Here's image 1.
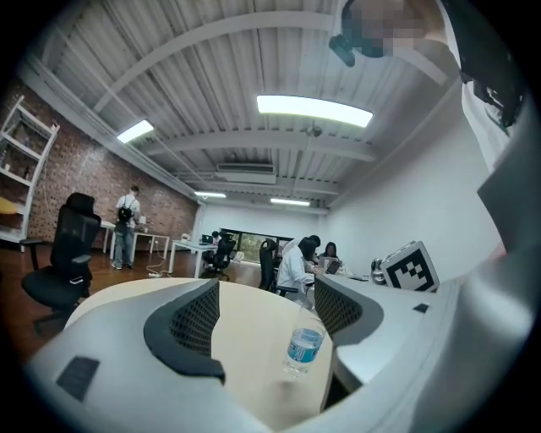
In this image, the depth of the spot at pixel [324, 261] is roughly 1.8 meters.
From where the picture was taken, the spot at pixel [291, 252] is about 1.5 meters away.
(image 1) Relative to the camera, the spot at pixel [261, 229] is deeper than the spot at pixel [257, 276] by 1.6 meters.
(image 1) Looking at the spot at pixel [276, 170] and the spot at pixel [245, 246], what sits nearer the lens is the spot at pixel [276, 170].
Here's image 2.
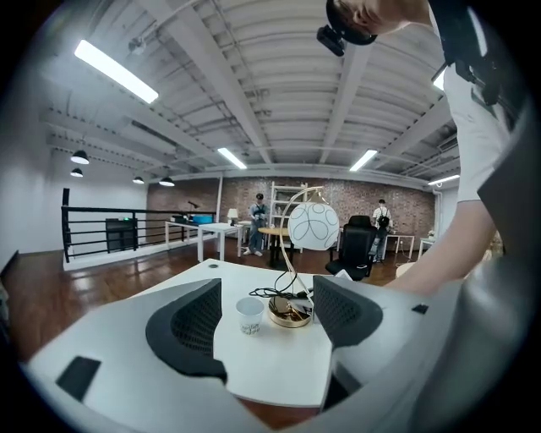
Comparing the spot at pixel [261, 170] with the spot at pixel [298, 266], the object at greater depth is the spot at pixel [261, 170].
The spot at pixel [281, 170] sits 4.3 meters from the camera.
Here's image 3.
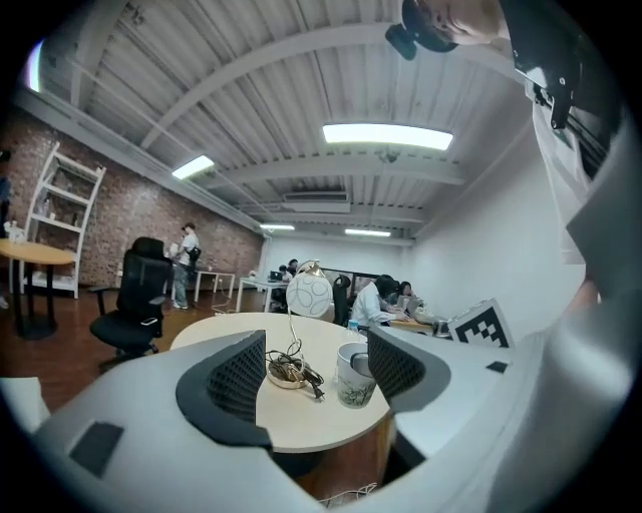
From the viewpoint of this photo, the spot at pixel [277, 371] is 0.4 meters away.
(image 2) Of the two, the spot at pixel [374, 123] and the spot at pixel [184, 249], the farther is the spot at pixel [184, 249].
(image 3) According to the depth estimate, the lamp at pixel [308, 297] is 0.4 meters from the camera.
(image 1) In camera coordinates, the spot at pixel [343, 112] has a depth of 1.0 meters.
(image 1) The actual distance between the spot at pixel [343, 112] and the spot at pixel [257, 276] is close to 4.3 meters.
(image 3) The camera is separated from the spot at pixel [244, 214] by 4.6 meters.
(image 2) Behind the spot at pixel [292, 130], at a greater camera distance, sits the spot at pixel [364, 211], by 1.1 meters.
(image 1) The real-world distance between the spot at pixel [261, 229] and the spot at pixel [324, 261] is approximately 3.7 meters.
